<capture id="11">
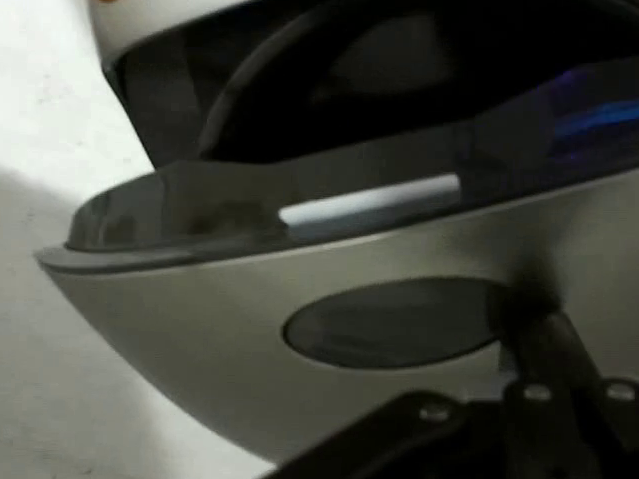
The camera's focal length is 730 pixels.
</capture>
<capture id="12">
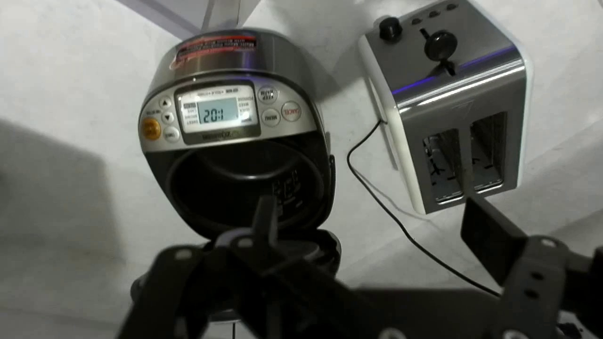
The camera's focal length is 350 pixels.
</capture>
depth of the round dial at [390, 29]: 17.1 in.
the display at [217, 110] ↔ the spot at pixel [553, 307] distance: 13.4 in.
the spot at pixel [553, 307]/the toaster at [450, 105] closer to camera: The spot at pixel [553, 307].
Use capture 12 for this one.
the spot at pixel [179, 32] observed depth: 18.8 in.
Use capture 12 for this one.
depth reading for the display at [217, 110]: 14.5 in.
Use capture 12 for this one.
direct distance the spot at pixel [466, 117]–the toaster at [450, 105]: 1.1 in.
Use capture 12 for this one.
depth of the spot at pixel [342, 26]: 19.2 in.
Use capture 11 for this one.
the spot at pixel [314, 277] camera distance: 6.2 in.
